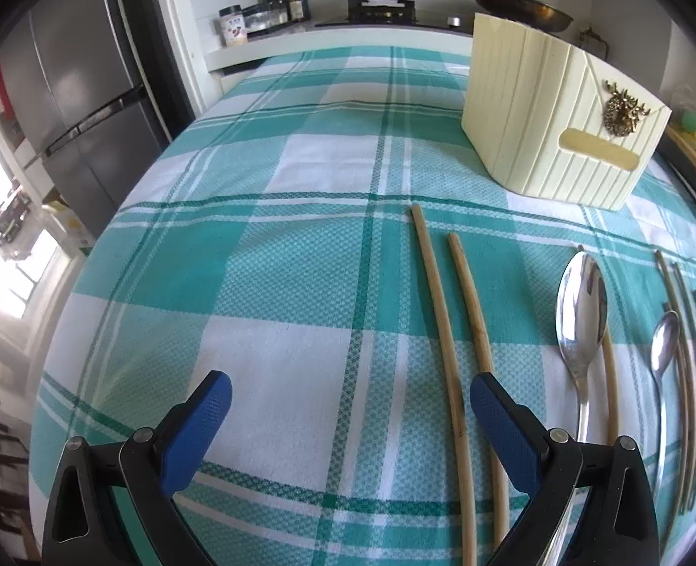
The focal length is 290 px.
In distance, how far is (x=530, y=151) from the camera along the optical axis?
15.1 centimetres

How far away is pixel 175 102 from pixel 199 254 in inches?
24.79

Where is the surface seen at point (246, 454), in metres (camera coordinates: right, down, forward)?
(-0.045, 0.075, 0.104)

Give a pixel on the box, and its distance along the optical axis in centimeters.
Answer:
(551, 125), 12.9 centimeters

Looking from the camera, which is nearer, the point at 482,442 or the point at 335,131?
the point at 482,442

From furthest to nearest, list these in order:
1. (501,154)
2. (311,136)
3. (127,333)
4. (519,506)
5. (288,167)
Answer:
(311,136), (288,167), (501,154), (127,333), (519,506)

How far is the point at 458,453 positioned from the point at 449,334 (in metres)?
0.055

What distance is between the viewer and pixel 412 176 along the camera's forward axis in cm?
19.6

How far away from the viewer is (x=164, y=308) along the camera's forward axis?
0.149m

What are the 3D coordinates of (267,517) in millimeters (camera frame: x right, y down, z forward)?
(-35, 99, 88)

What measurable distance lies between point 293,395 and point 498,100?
0.230m

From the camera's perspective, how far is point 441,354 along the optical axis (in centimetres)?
12.6

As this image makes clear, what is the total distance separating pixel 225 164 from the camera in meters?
0.227

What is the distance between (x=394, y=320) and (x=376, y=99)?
0.901 feet

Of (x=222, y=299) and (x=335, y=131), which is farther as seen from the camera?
(x=335, y=131)

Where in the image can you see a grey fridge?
(83, 107)

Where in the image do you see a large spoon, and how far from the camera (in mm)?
[581, 311], 113 mm

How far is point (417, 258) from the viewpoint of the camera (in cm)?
15.5

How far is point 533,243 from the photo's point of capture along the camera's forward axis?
158mm

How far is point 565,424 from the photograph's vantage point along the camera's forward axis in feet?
0.319
